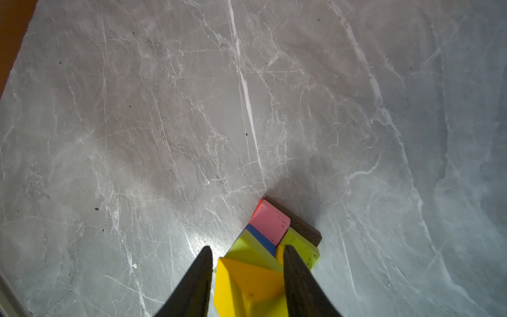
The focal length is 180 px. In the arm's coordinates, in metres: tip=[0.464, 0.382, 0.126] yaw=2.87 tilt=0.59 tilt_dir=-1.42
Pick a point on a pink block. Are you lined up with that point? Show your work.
Pink block: at (270, 220)
Where the gripper would land: (254, 239)
Gap right in the picture ≈ 0.005 m
Gap up in the picture ≈ 0.001 m
Picture right, in the arm's axes = (cos(yaw), sin(yaw)) = (cos(2.87), sin(2.87)) = (-0.963, 0.268)
Picture up, in the arm's axes = (-sin(yaw), cos(yaw)) = (-0.268, -0.963)
Move = gap right × picture right + gap up × picture up = 0.005 × (-0.963, 0.268) + 0.001 × (-0.268, -0.963) = (-0.005, 0.000) m
Goal = tip + move = (0.464, 0.382) + (-0.005, 0.000) = (0.459, 0.382) m
Distance to move = √((-0.005)² + 0.000²) = 0.005 m
Lined up (within 0.02 m)? 0.005 < 0.02, so yes
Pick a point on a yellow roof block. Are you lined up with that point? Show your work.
Yellow roof block: at (307, 250)
Where the gripper would land: (254, 239)
Gap right in the picture ≈ 0.034 m
Gap up in the picture ≈ -0.019 m
Picture right, in the arm's axes = (cos(yaw), sin(yaw)) = (cos(2.87), sin(2.87)) = (-0.963, 0.268)
Picture up, in the arm's axes = (-sin(yaw), cos(yaw)) = (-0.268, -0.963)
Move = gap right × picture right + gap up × picture up = 0.034 × (-0.963, 0.268) + (-0.019) × (-0.268, -0.963) = (-0.028, 0.027) m
Goal = tip + move = (0.464, 0.382) + (-0.028, 0.027) = (0.436, 0.409) m
Distance to move = √((-0.028)² + 0.027²) = 0.039 m
Lined up (within 0.02 m)? 0.039 ≥ 0.02, so no
